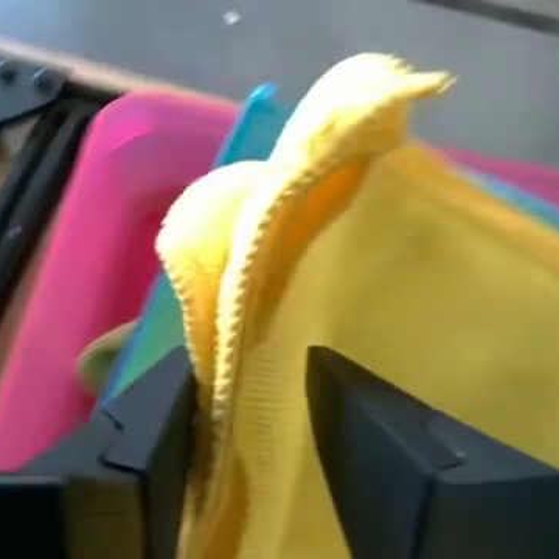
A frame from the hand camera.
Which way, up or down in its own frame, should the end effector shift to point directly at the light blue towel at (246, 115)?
Up.
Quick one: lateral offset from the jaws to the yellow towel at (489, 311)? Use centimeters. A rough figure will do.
6 centimeters right.
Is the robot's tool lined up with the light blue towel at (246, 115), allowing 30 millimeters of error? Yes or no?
No.
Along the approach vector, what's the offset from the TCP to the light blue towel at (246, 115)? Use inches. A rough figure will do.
Approx. 4 inches.
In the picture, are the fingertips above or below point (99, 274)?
Below.
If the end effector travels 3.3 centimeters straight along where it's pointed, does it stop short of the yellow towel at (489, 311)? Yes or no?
No.
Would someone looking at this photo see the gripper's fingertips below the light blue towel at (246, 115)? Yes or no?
Yes.
